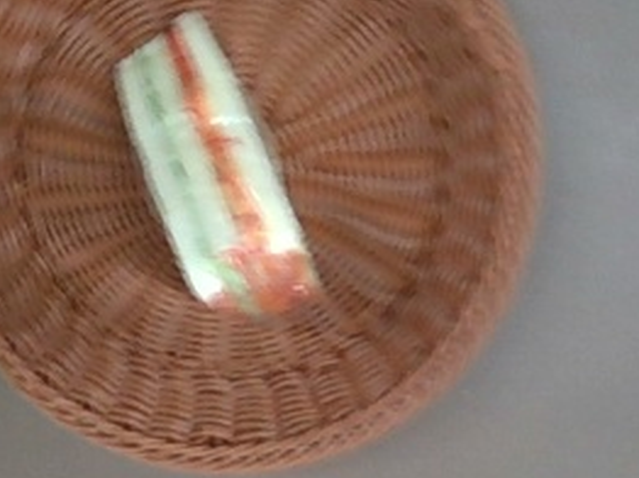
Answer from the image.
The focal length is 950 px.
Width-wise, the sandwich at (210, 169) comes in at 56 mm.
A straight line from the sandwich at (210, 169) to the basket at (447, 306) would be 145 mm long.
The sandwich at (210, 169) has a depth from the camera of 407 mm.
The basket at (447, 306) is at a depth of 476 mm.
